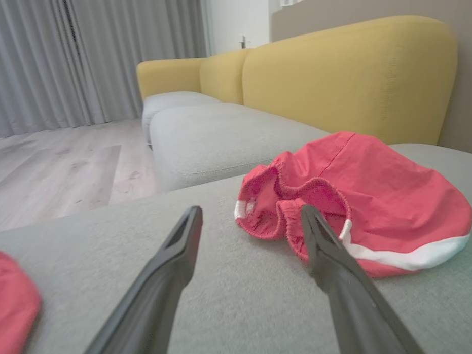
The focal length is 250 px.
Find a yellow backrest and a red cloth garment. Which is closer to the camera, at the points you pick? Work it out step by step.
Yellow backrest: pixel (357, 77), depth ≈ 74.9 cm
Red cloth garment: pixel (395, 209), depth ≈ 26.8 cm
Comparison: 26.8 < 74.9
Answer: red cloth garment
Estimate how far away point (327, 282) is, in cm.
8.3
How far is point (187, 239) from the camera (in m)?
0.083
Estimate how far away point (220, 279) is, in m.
0.224
